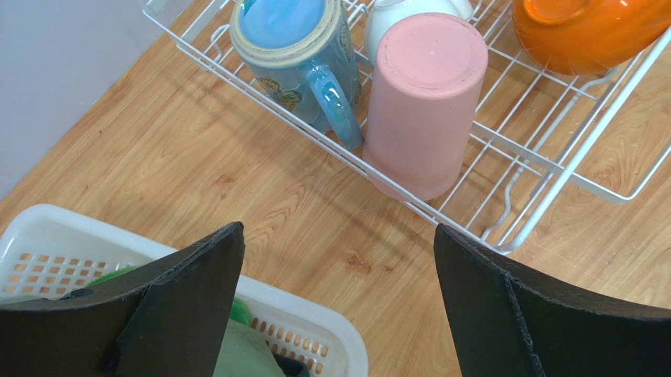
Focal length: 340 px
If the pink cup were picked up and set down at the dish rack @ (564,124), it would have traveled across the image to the right.
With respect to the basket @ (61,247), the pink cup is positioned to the right in the frame.
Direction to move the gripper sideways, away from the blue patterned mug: right.
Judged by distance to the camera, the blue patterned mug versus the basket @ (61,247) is closer.
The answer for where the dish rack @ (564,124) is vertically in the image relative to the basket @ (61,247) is up.
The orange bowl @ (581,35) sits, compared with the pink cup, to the right in the photo.
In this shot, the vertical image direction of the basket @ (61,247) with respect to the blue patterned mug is down.
